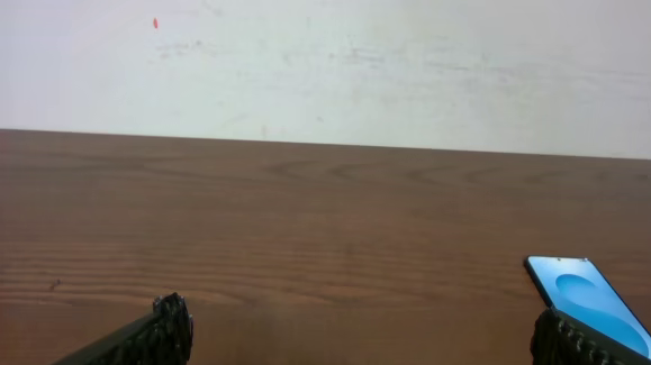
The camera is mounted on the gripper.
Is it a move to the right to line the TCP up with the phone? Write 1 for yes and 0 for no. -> 1
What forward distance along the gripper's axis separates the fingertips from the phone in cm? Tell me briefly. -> 21.9 cm or so.
